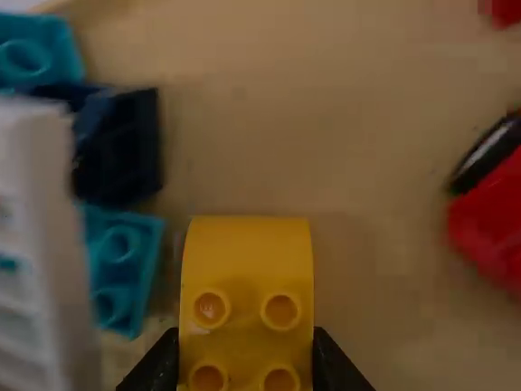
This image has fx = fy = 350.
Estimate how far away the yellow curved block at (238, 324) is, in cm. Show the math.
True size ≈ 3.2 cm
Edges: (179, 324), (312, 326)
Apparent size = √((312 − 179)² + (326 − 324)²) = 133 px
Depth = focal length × true size / apparent size = 350 × 3.2 / 133 = 8.4 cm
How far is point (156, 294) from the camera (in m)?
0.11
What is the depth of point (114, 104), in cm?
9.0
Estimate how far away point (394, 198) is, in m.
0.10
